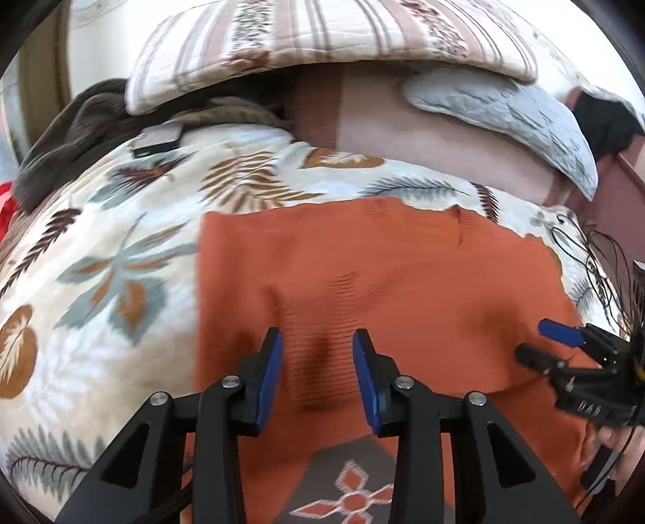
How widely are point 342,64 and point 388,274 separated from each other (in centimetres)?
41.7

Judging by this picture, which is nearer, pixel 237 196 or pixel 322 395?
pixel 322 395

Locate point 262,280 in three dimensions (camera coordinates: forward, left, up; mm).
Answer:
(182, 41, -8)

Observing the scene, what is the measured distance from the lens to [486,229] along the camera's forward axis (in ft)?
0.935

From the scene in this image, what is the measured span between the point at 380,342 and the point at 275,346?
8.3 cm

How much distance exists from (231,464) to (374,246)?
0.210 m

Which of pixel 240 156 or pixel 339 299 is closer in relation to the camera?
pixel 339 299

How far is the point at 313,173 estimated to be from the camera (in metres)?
0.331

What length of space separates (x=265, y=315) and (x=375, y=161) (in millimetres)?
349

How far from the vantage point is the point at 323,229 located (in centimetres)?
23.6

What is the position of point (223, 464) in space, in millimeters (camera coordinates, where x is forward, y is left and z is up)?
(44, 23, -47)

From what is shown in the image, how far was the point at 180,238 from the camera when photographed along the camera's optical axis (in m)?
0.212

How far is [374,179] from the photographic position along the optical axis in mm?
346

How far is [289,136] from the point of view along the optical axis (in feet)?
1.331

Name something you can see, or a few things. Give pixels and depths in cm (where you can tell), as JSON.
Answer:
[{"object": "ribbed sleeve cuff", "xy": [323, 363], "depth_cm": 14.7}, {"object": "grey quilted pillow", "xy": [504, 113], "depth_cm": 29.6}, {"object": "dark blanket", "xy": [73, 133]}, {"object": "orange knit sweater", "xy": [403, 282], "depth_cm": 20.2}, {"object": "striped pillow", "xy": [323, 40]}, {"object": "brown patterned panel", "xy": [347, 484], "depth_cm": 10.7}]

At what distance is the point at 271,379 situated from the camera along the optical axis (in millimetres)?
88

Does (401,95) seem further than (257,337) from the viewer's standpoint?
Yes

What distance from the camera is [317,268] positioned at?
0.655 feet
